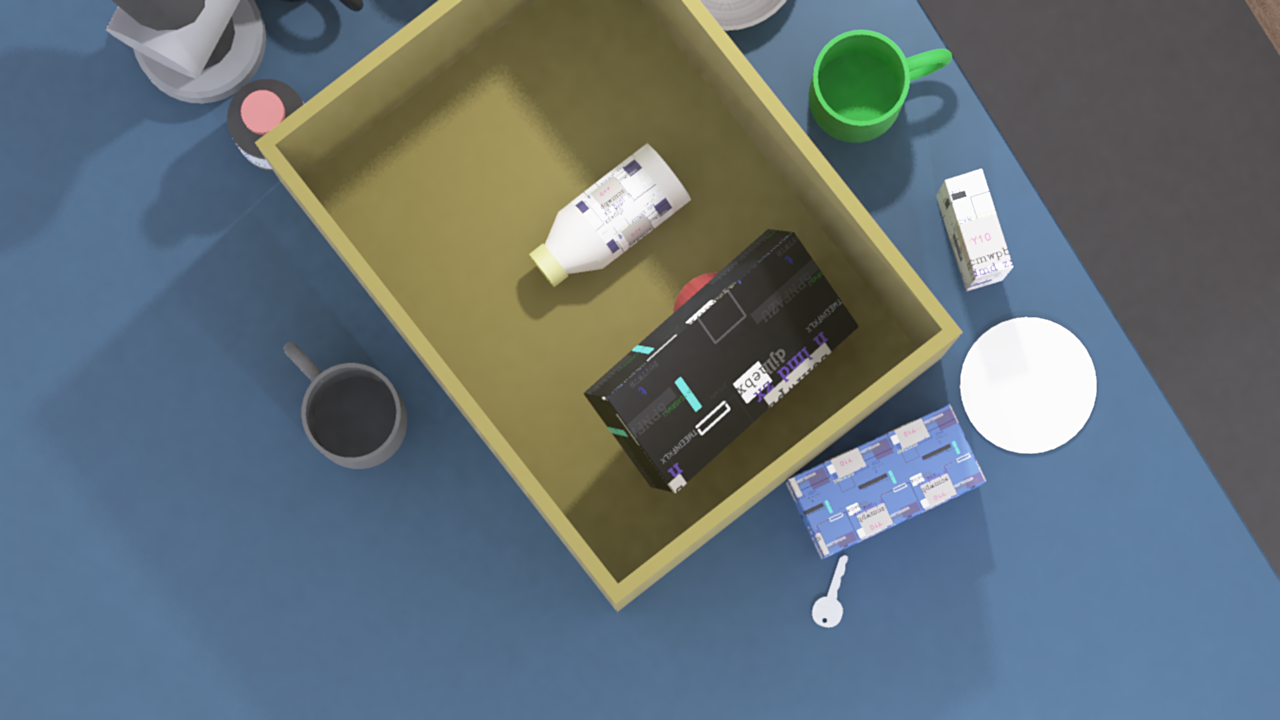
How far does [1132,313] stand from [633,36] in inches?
33.78

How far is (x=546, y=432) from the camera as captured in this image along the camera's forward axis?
321.7 cm

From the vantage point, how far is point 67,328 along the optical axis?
322.6cm

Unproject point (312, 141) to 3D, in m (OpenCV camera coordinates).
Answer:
(-0.231, -0.154, 3.110)

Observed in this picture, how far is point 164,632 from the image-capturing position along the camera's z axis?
10.525 ft

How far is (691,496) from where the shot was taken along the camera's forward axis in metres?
3.213

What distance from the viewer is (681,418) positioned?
10.182 feet

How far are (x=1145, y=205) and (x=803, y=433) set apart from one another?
83.3 cm

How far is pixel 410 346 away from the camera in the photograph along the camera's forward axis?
10.460 feet

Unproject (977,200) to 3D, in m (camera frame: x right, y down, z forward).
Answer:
(0.240, -0.113, 3.137)

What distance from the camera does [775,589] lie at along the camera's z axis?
321.0 cm

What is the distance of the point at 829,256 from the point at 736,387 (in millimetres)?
159

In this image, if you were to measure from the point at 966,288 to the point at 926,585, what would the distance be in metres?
0.218

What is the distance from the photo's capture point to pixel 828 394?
321.9cm

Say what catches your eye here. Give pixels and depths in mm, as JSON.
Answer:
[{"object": "key", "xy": [830, 602], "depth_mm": 3206}]

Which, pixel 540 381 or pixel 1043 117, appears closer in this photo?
pixel 540 381
